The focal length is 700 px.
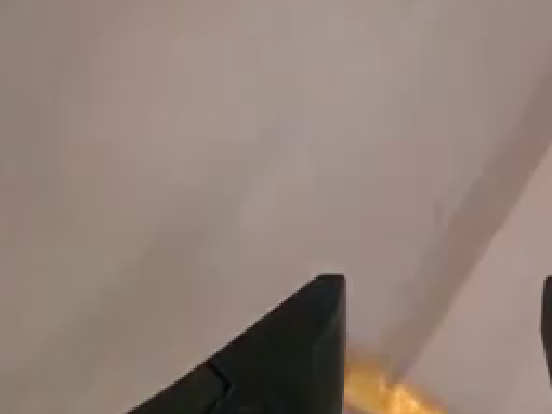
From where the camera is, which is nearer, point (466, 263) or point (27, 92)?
point (27, 92)

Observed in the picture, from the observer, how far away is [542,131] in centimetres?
19.6

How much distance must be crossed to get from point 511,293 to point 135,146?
0.109 m

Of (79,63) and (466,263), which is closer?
(79,63)

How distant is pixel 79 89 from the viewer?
0.538 ft

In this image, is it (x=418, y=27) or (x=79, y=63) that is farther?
(x=418, y=27)

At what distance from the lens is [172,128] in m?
0.169

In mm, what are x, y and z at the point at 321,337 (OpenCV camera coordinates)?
(6, 15, 84)

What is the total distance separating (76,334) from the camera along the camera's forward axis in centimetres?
16.4

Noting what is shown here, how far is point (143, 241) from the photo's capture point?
16.7cm

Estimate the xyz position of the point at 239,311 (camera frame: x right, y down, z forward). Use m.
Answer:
(-0.008, 0.025, 0.173)

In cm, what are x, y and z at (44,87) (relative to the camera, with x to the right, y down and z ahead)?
(-5.0, -2.6, 16.2)

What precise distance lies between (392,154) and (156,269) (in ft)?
0.217

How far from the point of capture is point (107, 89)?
6.51 inches

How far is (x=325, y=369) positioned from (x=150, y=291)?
8.7cm

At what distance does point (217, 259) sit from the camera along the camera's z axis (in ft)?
0.563

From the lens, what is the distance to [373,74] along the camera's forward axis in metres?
0.182

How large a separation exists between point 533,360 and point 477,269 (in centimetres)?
3.3

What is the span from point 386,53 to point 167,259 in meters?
0.077

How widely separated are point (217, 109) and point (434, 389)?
93 mm

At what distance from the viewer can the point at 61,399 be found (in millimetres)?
163
